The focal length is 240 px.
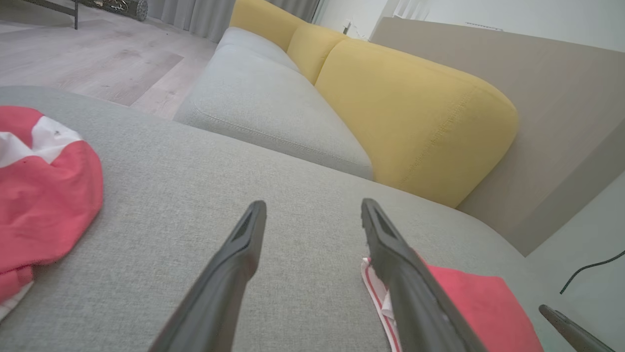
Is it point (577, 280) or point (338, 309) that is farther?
point (577, 280)

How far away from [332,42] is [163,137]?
149.8cm

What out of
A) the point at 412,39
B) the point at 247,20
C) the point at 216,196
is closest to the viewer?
the point at 216,196

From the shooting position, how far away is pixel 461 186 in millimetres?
772

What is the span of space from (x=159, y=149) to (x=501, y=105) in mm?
806

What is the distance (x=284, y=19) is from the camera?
98.53 inches

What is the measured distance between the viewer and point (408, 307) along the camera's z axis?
6.2cm

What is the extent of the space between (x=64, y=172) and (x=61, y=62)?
1502 mm

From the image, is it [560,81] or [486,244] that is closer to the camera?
[486,244]

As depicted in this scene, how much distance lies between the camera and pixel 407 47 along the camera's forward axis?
1.371m

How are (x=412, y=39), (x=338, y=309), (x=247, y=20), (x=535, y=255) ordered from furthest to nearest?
(x=247, y=20) > (x=412, y=39) > (x=535, y=255) > (x=338, y=309)

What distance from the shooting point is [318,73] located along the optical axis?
5.329 ft

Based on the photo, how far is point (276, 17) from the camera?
2.491 m

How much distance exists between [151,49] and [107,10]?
1.070 meters

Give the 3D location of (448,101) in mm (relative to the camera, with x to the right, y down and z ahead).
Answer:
(365, -200, 650)

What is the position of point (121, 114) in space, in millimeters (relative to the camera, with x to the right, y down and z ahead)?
(-274, -89, 343)

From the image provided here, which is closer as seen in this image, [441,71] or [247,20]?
[441,71]

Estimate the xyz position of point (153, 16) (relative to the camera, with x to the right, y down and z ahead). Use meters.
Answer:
(-1.915, -1.932, 2.902)

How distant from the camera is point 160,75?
1.503m

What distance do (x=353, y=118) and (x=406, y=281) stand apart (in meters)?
1.010

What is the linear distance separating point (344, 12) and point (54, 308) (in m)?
2.769

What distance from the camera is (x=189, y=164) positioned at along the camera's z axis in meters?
0.293

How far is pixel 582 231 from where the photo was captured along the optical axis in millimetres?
732
